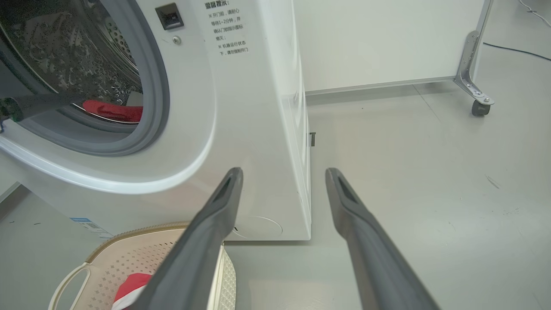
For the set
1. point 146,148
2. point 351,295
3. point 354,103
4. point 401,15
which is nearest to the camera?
point 146,148

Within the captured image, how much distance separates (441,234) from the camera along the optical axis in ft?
1.397

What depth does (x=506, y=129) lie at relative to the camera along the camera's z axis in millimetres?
599

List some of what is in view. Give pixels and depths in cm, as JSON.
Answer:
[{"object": "white wall panel", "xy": [379, 39], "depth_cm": 69.1}, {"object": "caster", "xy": [477, 106], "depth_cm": 65.7}]

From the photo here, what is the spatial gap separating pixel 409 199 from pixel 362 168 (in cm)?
14.1

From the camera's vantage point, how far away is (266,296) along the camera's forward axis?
0.401 metres

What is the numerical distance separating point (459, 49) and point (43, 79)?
43.27 inches

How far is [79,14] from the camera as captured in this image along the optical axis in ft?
1.565

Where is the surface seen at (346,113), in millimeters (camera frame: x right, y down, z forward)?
(273, -159, 816)

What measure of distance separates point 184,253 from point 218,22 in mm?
189

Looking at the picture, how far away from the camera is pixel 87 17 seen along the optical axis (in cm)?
49.5

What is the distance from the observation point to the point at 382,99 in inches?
33.14

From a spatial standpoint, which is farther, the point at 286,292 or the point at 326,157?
the point at 326,157

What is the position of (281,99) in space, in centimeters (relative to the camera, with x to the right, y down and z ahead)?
(0.7, -6.1, 23.4)

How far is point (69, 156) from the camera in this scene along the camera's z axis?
356mm

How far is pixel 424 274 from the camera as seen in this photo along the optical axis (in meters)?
0.378

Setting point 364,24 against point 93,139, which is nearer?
point 93,139

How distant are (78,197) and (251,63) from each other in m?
0.457
